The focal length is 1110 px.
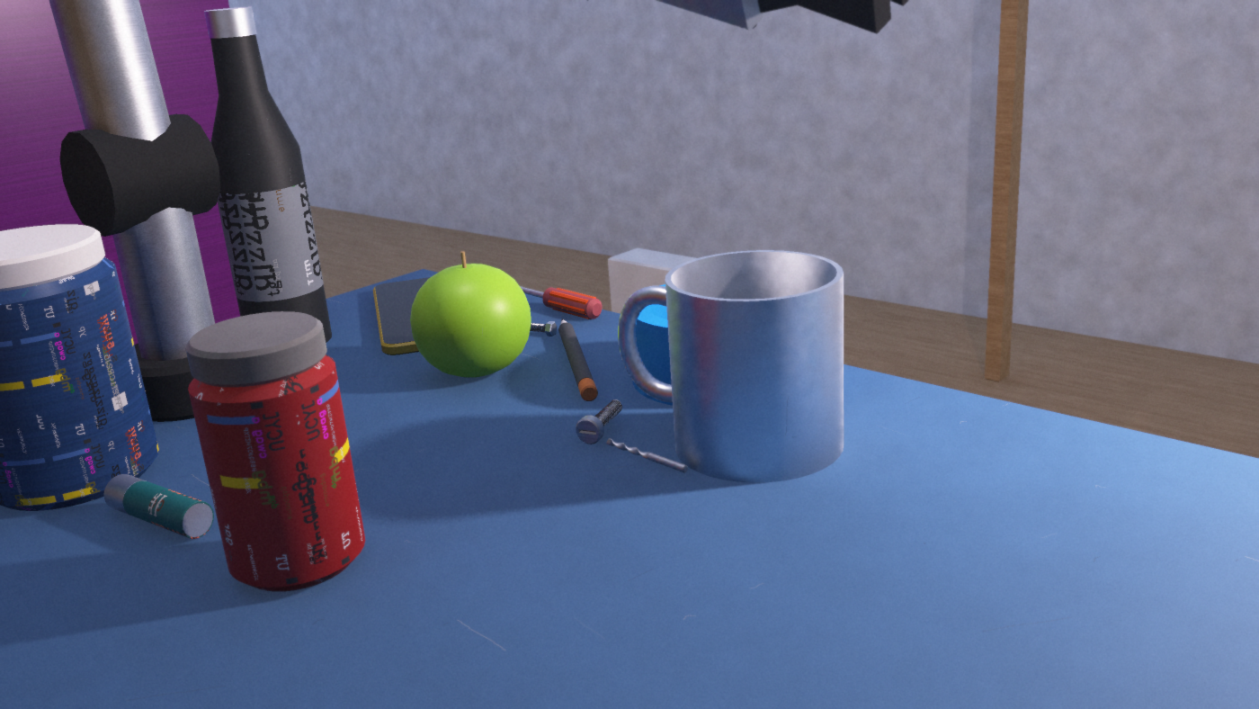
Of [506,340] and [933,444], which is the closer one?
[933,444]

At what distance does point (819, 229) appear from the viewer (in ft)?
10.668

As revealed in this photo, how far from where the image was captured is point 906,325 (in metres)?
2.980

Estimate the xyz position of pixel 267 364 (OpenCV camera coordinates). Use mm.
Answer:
(-145, 4, 447)

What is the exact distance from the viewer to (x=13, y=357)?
1.778 feet

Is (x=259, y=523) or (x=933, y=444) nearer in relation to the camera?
(x=259, y=523)

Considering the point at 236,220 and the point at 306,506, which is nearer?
the point at 306,506

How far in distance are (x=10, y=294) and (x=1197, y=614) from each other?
541 millimetres

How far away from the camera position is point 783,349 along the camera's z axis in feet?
1.727

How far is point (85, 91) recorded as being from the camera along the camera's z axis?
2.061ft

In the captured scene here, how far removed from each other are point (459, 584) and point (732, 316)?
174 mm

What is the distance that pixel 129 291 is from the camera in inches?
26.38

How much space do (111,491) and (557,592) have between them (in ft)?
0.813

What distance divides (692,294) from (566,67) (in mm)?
3325

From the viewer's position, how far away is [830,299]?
533 millimetres

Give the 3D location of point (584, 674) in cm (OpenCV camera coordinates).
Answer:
(-1.7, 11.9, 41.5)

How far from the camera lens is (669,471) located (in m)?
0.569
